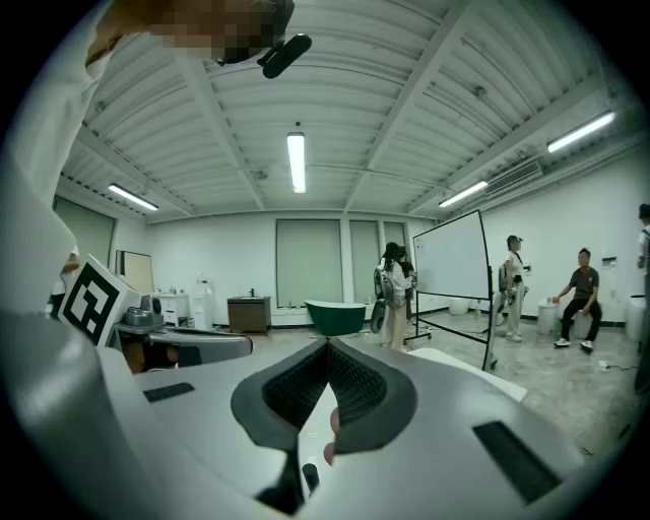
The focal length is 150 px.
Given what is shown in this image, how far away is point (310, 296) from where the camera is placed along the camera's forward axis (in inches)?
160.61
